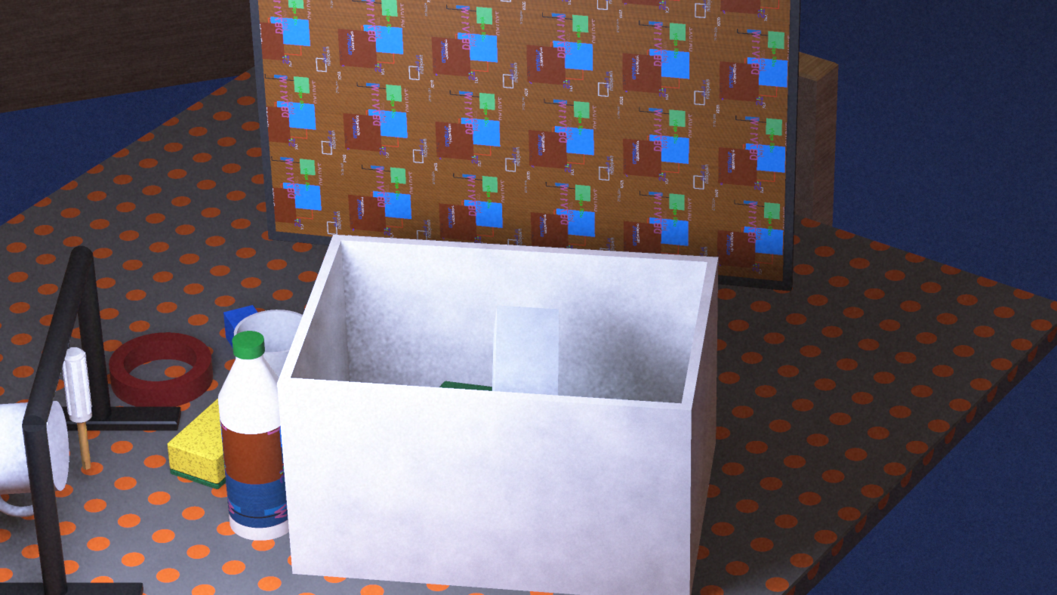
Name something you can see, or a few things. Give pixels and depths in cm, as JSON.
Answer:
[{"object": "monitor", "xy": [535, 124], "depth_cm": 306.5}, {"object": "bottle", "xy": [253, 443], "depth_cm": 293.2}]

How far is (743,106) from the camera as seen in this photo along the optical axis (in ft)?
9.85

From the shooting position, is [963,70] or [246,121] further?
[963,70]

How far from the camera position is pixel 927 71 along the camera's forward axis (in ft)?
18.22

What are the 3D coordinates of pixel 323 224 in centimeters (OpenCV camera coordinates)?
(-21.1, -7.5, 318.5)

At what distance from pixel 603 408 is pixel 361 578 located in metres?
0.32

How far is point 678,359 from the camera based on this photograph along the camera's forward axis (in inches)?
120.26

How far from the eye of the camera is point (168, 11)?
5490 mm

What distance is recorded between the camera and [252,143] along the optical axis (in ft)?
11.95

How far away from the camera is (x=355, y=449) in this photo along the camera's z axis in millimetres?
2858

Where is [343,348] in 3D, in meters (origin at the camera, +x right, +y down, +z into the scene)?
(-0.184, 0.051, 3.084)

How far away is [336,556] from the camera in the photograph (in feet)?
9.61

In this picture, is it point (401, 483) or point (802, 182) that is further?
point (802, 182)

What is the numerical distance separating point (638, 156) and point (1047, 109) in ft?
8.22

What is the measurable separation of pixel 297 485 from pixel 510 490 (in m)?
0.20

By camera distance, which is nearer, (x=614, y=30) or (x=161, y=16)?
(x=614, y=30)

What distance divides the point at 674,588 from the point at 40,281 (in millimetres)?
889

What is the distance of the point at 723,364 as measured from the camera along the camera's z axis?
10.602 ft
